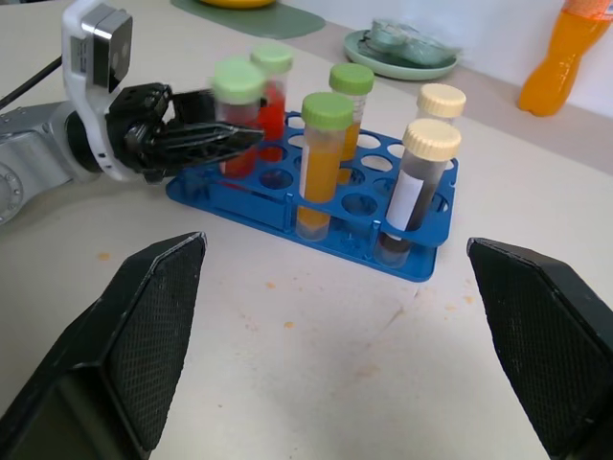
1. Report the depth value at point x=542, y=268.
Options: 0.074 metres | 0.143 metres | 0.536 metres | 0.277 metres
0.074 metres
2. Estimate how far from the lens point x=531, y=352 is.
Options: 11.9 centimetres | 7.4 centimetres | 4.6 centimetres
7.4 centimetres
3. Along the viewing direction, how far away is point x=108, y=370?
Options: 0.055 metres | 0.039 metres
0.055 metres
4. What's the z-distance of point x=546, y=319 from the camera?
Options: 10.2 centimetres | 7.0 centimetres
7.0 centimetres
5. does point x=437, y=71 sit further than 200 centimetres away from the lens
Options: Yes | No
No
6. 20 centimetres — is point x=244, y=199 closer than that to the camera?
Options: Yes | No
No
